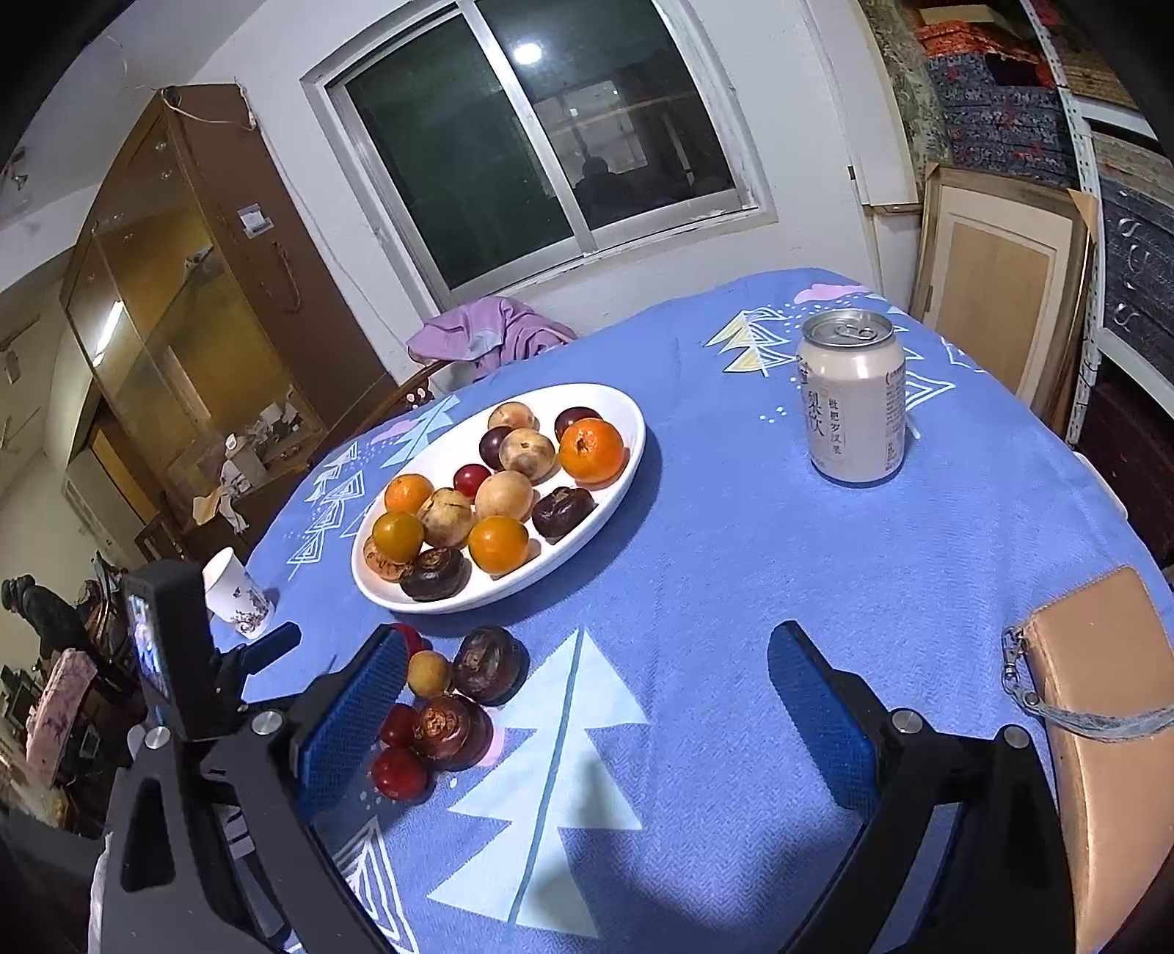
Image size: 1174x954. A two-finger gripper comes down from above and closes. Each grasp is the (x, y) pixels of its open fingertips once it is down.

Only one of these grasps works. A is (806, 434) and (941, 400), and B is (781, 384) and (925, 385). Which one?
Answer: B

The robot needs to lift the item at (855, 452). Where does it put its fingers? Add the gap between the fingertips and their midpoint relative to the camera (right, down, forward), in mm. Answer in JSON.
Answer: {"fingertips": [[784, 381], [921, 378]], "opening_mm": 84, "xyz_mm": [148, -69, 218]}

